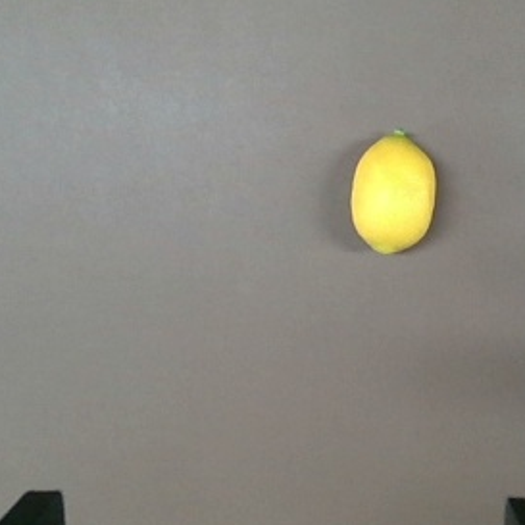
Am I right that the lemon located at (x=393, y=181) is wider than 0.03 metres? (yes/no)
Yes.
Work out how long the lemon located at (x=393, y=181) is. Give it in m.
It's 0.089 metres long.
